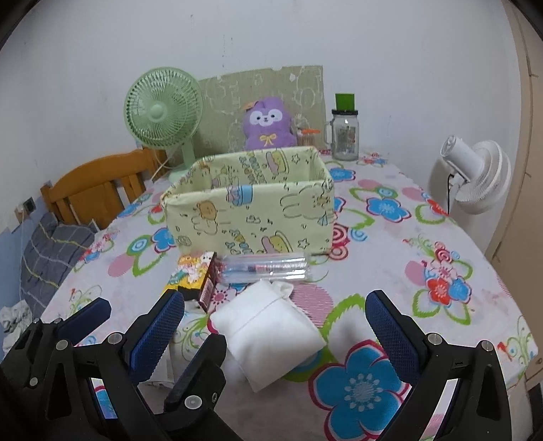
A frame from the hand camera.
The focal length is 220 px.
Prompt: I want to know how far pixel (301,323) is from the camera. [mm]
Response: I'd say 164 mm.

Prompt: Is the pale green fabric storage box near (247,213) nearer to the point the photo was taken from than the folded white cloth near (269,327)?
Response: no

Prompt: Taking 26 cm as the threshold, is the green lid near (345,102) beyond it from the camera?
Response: yes

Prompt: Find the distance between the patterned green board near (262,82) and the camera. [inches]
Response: The depth is 23 in.

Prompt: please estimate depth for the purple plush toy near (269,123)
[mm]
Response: Its depth is about 549 mm.

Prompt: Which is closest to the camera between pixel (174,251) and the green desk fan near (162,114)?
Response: Should be pixel (174,251).

